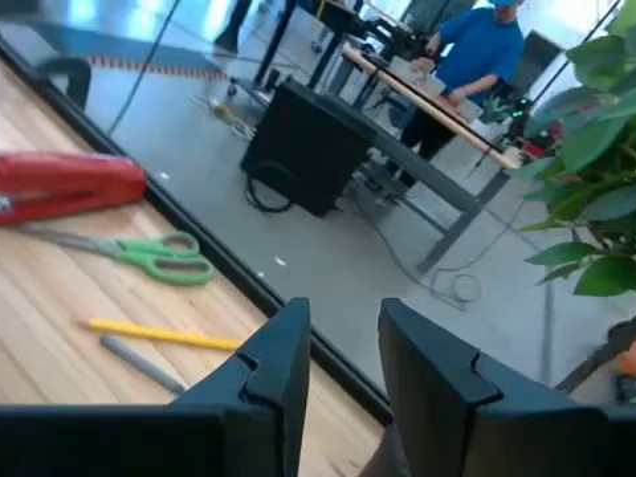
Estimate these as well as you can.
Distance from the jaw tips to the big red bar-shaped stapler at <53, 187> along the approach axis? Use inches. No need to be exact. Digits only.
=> 12
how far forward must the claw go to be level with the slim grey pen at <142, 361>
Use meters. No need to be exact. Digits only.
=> 0.21
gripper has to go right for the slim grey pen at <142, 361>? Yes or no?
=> no
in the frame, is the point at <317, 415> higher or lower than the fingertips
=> lower
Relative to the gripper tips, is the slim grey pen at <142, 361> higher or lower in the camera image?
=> lower
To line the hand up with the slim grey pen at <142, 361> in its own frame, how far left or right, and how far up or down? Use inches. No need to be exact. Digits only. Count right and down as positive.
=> (-6, 6)
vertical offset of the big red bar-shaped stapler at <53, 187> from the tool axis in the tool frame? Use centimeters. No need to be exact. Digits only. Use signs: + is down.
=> 4
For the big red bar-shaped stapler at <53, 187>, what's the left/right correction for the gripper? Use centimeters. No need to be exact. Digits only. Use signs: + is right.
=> -26
